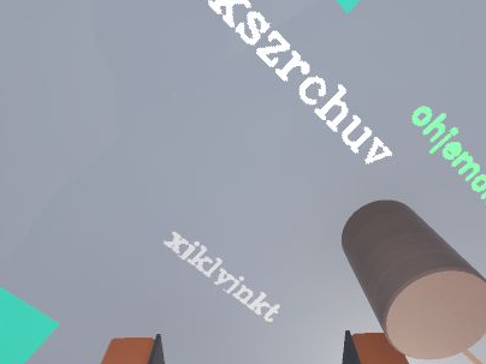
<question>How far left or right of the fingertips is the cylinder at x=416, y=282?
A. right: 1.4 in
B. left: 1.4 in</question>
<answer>A</answer>
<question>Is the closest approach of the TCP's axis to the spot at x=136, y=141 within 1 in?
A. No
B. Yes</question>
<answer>A</answer>
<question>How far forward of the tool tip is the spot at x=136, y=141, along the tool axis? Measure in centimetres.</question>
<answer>2.4 cm.</answer>
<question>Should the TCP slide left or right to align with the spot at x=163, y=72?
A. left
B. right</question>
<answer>A</answer>
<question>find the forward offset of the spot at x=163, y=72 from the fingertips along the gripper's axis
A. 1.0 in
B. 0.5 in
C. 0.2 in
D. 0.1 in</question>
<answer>A</answer>
